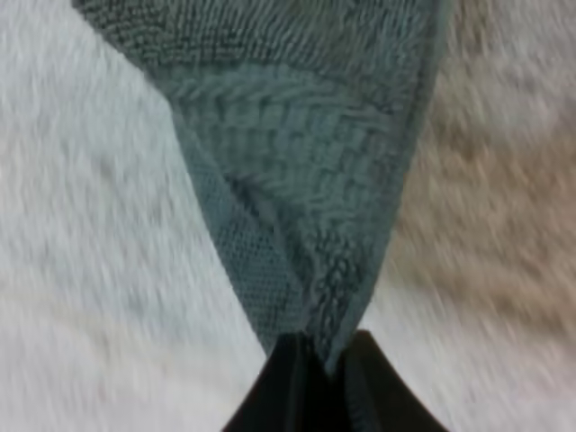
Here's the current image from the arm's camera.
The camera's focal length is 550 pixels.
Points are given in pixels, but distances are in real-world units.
The distance separating point (448, 248) and point (74, 73) is roughly 167 mm.
Point (463, 28) has a depth from the camera of 171 mm.
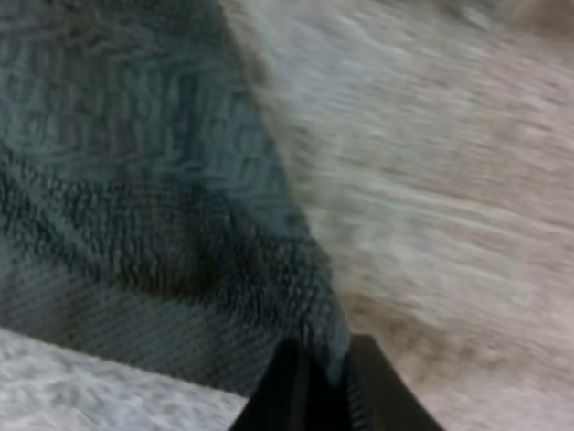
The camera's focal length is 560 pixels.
The distance separating point (536, 257) and point (88, 105) is roughly 103 mm.
Point (88, 105) has a depth from the camera of 115 mm.
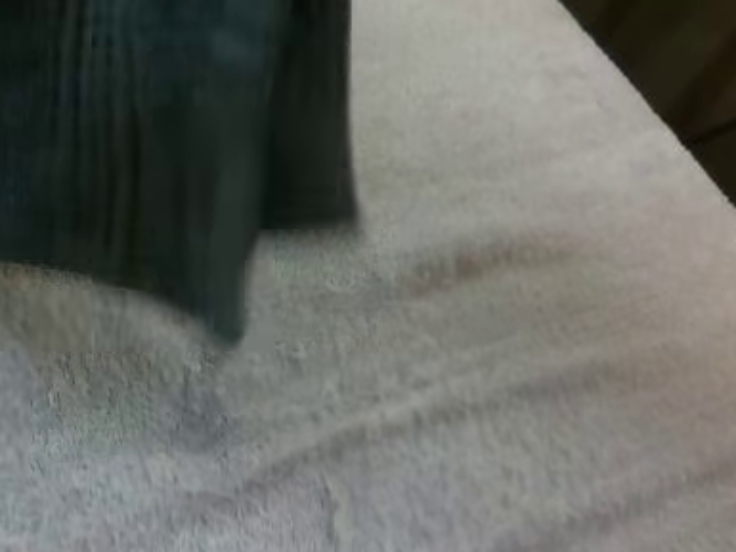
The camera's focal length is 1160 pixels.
The distance separating point (702, 203) and point (528, 94) is roughly 115 mm.
Point (377, 510) has a depth from the camera of 453 mm.
